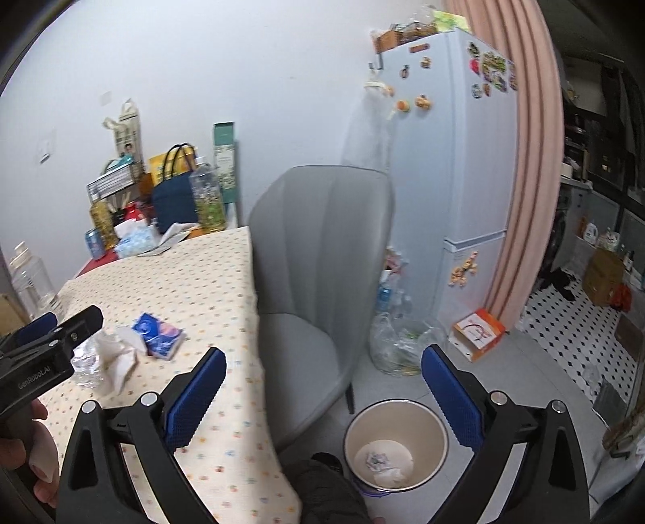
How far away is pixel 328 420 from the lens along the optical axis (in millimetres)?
881

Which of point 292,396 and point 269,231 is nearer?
point 292,396

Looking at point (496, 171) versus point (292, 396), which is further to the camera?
point (496, 171)

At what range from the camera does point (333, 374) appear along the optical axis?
59.9 cm

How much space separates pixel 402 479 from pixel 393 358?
0.56 metres

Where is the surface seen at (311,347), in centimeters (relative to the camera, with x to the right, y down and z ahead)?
(-3.1, 20.2, 68.2)

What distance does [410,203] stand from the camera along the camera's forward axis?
1028 mm

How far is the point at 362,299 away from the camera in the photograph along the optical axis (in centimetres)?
50.0

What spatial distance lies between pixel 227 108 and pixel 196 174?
0.50 m

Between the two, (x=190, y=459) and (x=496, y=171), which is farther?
(x=496, y=171)

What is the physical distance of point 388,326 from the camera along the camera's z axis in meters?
1.01

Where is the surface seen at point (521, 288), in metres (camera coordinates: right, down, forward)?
(1.005, 0.062, 0.947)

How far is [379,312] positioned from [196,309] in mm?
858

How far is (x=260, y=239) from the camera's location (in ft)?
2.41

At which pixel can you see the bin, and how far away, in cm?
(397, 443), 61.3 cm

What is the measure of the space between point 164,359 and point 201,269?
0.836 feet

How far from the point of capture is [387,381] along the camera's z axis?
3.349 ft

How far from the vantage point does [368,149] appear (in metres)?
1.08
